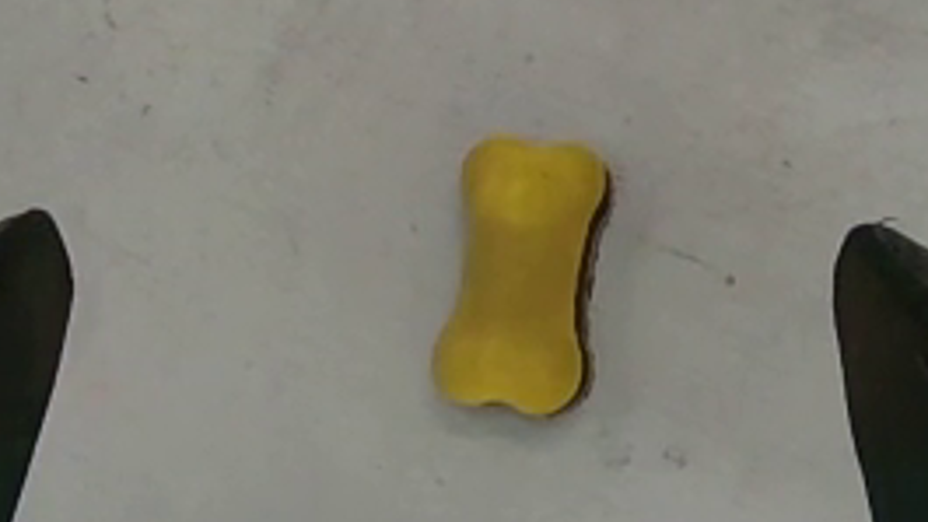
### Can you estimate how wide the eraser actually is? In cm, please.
3.5 cm

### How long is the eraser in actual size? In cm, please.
7.2 cm

